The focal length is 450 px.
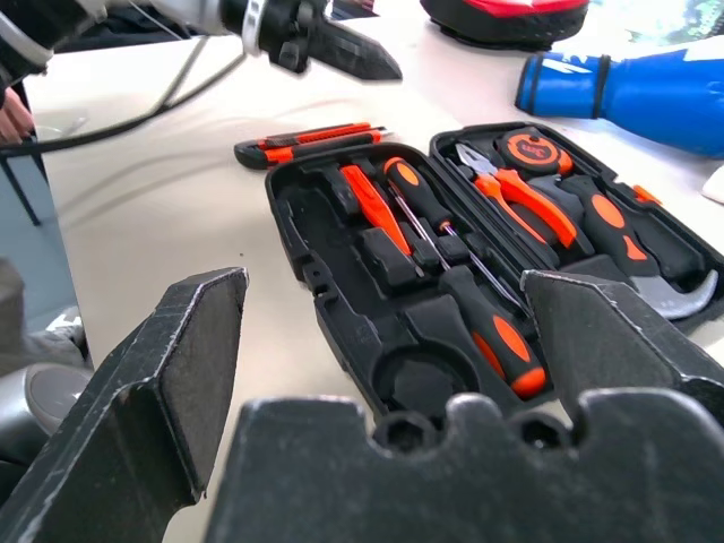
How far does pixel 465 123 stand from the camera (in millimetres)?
461

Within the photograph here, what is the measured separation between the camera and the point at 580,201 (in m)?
0.351

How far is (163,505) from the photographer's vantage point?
6.3 centimetres

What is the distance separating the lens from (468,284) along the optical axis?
0.924 feet

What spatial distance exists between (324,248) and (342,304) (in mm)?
59

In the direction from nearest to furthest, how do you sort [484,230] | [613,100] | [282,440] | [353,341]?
[282,440], [353,341], [484,230], [613,100]

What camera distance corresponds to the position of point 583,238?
0.319 m

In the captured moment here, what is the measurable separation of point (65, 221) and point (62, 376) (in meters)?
0.149

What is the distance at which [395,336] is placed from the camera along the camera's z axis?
0.258m

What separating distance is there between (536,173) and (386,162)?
0.129 metres

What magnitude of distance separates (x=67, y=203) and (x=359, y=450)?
37.3cm

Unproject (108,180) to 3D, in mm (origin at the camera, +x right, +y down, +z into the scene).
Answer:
(-202, -73, 357)

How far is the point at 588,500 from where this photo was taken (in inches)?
1.59

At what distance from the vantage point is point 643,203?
0.343 metres

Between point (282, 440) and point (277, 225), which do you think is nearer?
point (282, 440)

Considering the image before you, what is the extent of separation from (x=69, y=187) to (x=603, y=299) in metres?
0.392

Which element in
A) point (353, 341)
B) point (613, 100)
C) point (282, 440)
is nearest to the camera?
point (282, 440)

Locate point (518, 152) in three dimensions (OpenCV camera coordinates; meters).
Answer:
(0.143, -0.105, 0.393)

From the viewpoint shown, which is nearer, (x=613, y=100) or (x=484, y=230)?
(x=484, y=230)

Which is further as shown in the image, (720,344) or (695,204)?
(695,204)

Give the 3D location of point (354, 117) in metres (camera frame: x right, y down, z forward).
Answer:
(-0.002, -0.158, 0.456)

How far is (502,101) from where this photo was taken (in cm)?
50.1

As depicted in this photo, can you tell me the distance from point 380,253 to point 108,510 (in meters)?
0.249
